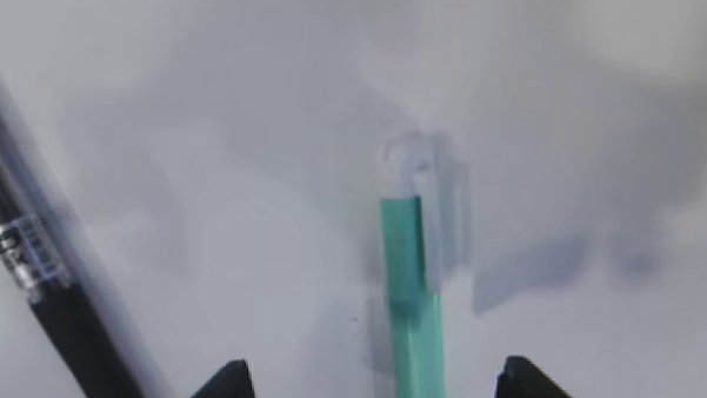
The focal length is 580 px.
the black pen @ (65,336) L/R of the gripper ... Left.
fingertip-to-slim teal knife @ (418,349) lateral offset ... 1.2 cm to the right.
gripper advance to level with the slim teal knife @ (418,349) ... 2.1 cm.
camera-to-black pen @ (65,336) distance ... 14.2 cm.
